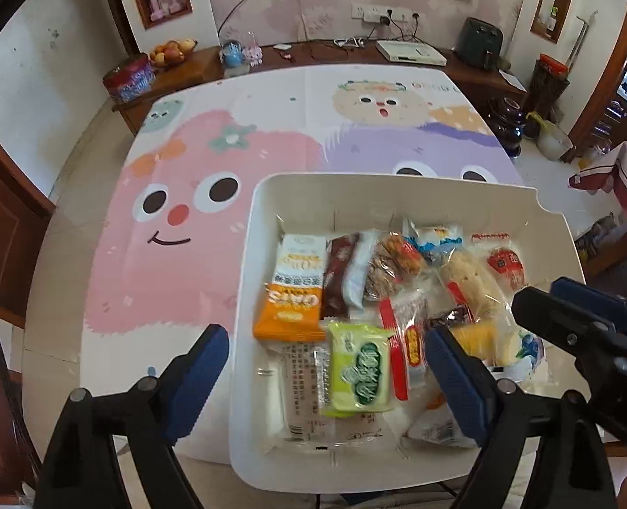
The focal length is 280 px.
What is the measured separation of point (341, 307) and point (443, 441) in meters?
0.145

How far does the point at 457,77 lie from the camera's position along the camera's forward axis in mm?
1044

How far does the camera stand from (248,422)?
17.5 centimetres

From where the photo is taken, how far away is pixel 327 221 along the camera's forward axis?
0.894ft

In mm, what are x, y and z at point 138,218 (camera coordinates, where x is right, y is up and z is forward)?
(-254, 52, 337)

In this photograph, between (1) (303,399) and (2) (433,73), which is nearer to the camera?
(1) (303,399)

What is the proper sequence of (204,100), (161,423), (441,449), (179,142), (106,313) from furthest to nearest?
(204,100) → (179,142) → (106,313) → (441,449) → (161,423)

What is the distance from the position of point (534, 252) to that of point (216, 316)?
362 mm

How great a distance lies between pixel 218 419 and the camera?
221mm

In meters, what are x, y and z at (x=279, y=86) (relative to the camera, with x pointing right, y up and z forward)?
(-0.067, 0.322, 0.453)

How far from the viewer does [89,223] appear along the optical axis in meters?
1.210

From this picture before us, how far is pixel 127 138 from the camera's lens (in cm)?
152.9

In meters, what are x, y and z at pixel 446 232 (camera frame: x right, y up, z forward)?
(0.139, 0.023, 0.264)

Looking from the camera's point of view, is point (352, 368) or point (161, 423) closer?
point (161, 423)

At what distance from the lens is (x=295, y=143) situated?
14.67 inches

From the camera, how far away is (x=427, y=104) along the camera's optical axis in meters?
0.412

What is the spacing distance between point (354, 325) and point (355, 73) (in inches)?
19.81

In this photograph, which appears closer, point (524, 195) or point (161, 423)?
point (161, 423)

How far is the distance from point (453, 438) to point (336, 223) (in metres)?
0.226

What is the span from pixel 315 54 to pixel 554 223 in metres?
1.355

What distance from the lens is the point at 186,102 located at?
1.524 feet

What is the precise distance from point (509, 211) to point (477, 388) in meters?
0.256

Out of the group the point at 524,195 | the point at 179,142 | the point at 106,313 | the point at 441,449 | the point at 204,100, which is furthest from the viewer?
the point at 204,100
